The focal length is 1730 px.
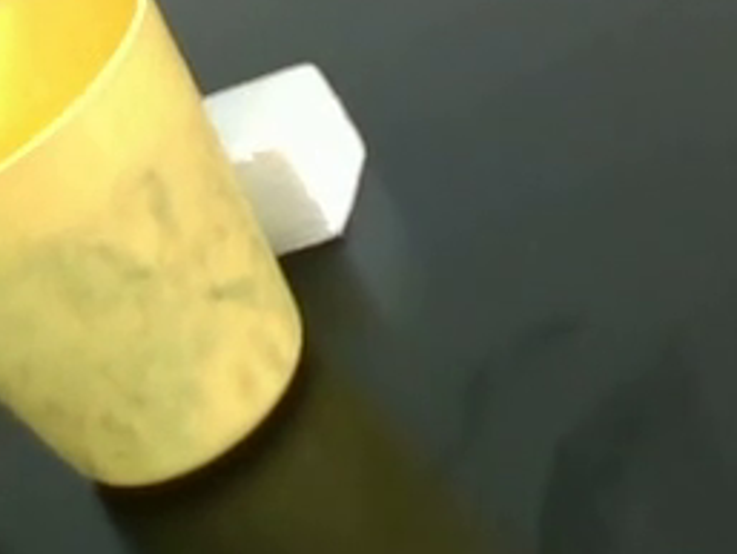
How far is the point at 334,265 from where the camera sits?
14.71 inches

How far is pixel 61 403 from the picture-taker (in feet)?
1.09

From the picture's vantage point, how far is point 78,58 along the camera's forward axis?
36.0 cm

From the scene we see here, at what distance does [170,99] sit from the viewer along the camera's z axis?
0.32m

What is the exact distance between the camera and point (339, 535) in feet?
1.01

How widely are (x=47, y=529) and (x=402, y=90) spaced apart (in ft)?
0.44

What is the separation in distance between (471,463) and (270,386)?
0.06 meters

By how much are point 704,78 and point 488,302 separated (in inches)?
2.62

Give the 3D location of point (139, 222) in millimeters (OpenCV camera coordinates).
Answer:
(-42, -10, 317)

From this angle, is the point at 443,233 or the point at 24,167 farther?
the point at 443,233

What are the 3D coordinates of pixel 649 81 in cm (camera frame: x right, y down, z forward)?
(5.8, -4.0, 36.9)

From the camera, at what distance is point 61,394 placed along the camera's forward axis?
332mm

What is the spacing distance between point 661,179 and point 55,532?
0.460 ft

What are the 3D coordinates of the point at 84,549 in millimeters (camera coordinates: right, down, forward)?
(-57, 55, 342)

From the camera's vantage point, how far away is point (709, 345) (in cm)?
30.3

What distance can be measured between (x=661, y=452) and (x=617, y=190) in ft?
0.24

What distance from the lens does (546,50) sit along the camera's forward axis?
397 millimetres

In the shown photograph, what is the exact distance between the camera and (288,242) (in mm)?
387

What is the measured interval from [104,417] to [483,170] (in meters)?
0.10

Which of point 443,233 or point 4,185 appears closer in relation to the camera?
point 4,185
